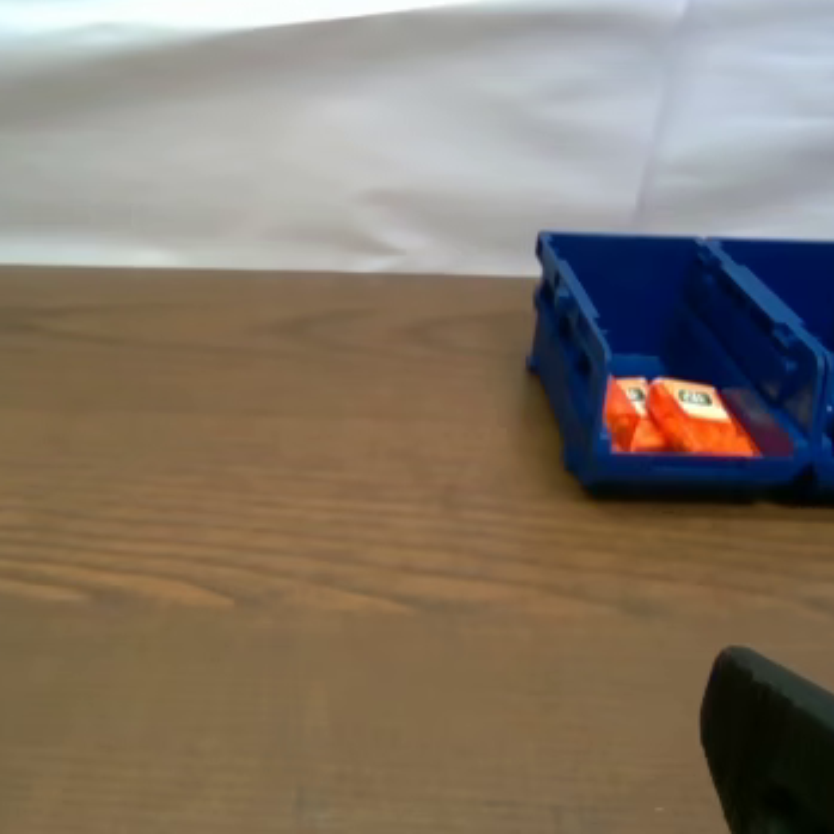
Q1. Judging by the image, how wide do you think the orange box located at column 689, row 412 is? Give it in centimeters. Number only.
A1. 4.4

